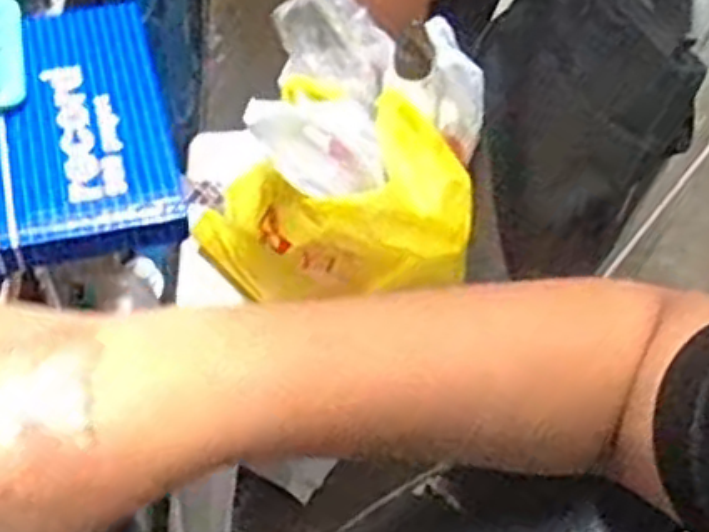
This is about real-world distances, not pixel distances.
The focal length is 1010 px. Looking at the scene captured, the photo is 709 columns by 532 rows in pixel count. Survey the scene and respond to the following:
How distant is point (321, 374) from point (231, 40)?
1.520 meters

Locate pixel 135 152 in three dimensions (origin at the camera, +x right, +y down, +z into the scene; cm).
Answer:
(-11.2, -5.9, 52.6)

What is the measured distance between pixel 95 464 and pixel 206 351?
0.046 m

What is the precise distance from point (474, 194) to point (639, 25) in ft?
0.596

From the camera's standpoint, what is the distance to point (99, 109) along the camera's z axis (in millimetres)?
549

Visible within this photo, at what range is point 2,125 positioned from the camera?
1.775ft

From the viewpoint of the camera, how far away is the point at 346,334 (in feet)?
1.088

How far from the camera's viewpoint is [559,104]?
818 millimetres

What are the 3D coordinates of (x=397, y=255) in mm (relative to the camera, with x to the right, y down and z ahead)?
(33, -7, 749)

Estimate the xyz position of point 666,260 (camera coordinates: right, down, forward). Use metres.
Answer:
(0.446, -0.007, 1.427)

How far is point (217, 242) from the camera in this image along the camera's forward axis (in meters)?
0.846

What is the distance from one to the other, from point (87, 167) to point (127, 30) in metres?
0.107

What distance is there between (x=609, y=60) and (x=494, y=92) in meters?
0.120

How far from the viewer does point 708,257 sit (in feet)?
4.710

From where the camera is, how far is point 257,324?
1.059 feet

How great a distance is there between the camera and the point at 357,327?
1.107 feet

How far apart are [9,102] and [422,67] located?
345 mm

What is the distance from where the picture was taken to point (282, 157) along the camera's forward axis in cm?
71.8
